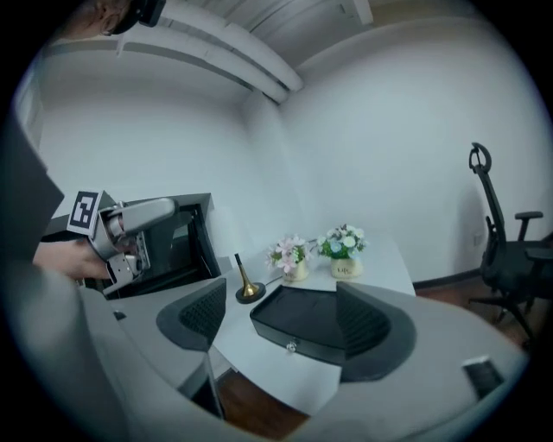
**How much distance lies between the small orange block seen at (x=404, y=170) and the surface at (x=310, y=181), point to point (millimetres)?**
I can't see the small orange block here.

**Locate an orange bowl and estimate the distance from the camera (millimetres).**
This image doesn't seem to have an orange bowl in it.

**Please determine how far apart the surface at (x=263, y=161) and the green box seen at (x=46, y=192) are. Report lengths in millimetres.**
The camera can't see the green box from here.

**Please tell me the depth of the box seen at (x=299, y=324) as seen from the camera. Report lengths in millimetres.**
213 millimeters

